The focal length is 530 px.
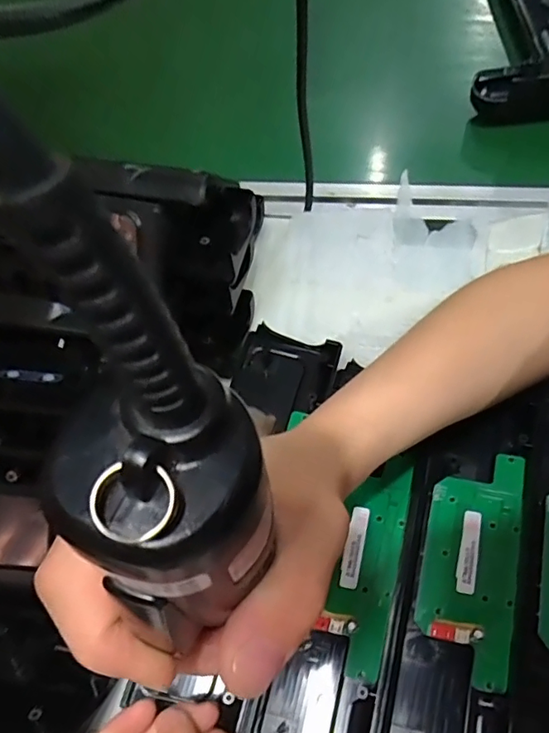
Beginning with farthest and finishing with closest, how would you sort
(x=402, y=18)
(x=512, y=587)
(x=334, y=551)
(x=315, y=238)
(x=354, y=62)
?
(x=354, y=62)
(x=402, y=18)
(x=315, y=238)
(x=512, y=587)
(x=334, y=551)

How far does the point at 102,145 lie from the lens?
1.19 m

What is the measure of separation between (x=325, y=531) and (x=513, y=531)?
0.20 m

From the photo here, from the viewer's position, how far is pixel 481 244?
1.365ft

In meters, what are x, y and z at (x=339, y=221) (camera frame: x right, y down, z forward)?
(0.057, -0.115, 0.453)

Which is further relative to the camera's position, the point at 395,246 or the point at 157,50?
the point at 157,50

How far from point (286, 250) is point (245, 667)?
1.191 feet

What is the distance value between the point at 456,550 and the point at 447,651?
0.06 metres

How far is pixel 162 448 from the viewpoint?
0.09m

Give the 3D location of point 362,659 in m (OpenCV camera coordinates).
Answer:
(0.049, 0.162, 0.267)

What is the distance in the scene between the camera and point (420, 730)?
24.8cm

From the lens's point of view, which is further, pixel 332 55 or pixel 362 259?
pixel 332 55

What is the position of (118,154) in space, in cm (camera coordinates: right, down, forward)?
(-29.2, -40.6, 119.5)

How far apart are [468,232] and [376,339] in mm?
123

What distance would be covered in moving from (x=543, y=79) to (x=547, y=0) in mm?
188

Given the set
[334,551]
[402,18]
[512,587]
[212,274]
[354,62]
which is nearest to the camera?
[334,551]

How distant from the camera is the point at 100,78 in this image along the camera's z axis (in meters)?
1.10

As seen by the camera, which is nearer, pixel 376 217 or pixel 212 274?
pixel 212 274

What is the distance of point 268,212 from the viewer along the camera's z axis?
49.3 cm

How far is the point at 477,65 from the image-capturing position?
0.63m

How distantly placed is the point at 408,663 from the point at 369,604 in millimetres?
39

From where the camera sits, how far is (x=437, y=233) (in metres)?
0.43

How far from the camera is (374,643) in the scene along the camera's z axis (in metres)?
0.27
